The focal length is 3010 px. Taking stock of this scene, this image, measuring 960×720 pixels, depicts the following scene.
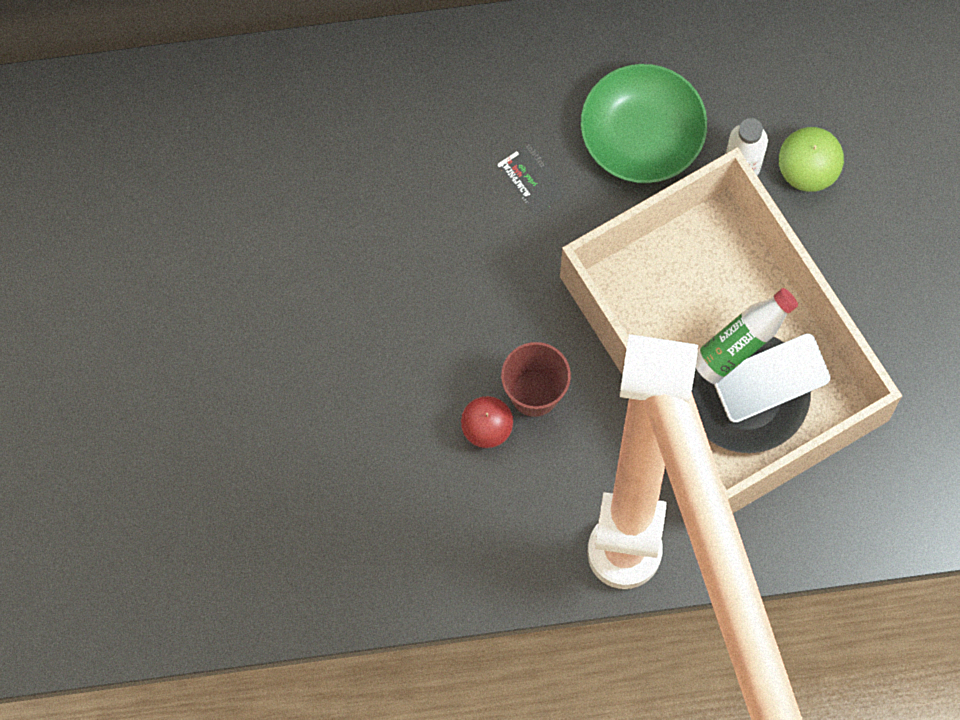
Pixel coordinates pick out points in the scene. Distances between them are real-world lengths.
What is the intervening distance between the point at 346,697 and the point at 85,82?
1.12m

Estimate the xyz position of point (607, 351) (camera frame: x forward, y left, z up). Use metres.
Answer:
(3.859, -0.164, 0.011)

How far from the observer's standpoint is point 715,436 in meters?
3.81

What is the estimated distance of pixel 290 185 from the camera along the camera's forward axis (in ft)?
12.86

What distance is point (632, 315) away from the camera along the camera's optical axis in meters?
3.87

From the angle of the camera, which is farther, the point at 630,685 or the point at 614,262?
the point at 630,685

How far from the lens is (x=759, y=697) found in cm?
333.0

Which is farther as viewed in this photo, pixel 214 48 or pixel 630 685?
pixel 630 685

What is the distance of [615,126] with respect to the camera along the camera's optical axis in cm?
393.9

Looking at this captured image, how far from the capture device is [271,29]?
161.58 inches

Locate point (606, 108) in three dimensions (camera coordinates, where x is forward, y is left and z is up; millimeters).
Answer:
(3939, -166, 329)

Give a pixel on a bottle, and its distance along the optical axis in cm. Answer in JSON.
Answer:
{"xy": [743, 336], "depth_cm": 372.5}

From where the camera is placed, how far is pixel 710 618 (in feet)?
15.12

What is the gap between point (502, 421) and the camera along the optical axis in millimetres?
3776

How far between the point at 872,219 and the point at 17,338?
1116 mm

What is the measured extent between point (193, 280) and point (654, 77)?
0.66 meters

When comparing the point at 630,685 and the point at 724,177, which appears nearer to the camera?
the point at 724,177

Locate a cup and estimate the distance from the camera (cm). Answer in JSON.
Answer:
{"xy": [535, 378], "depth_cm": 384.5}

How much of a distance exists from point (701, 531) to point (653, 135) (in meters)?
0.78
